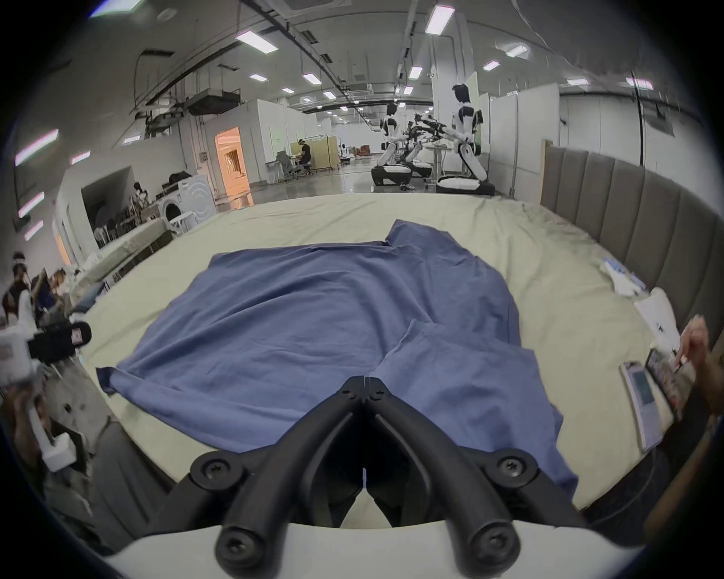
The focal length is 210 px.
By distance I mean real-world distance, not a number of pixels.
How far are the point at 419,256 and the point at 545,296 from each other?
0.811ft

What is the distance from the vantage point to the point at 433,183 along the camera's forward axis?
3.778 m

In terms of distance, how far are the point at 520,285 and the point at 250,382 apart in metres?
0.439

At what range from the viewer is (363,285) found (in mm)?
333

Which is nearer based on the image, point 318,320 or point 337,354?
point 337,354

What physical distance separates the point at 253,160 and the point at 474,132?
684.7 centimetres

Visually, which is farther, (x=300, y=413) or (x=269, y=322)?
(x=269, y=322)

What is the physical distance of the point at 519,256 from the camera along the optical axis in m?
0.396

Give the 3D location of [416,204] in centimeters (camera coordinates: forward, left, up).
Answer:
(76.3, -21.0, 32.7)

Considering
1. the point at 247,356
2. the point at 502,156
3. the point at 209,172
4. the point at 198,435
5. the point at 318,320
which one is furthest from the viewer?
the point at 209,172

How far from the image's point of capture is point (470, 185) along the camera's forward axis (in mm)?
2072

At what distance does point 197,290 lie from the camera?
0.373 metres

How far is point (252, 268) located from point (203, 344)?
0.215 m

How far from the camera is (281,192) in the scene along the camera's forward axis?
488.6 centimetres

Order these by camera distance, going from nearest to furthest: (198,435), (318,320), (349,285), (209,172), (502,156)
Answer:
(198,435) < (318,320) < (349,285) < (502,156) < (209,172)

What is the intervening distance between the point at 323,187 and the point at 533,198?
429.3cm

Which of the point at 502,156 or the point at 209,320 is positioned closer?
the point at 209,320

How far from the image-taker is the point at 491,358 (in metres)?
0.194

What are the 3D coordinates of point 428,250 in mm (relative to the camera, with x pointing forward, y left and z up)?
(407, -131, 78)

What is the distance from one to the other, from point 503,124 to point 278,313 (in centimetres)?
420.1

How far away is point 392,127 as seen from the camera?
9.780 ft

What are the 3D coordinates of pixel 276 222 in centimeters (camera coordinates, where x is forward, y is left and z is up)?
(72.2, 31.0, 24.7)

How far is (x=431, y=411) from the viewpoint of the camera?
0.167 m
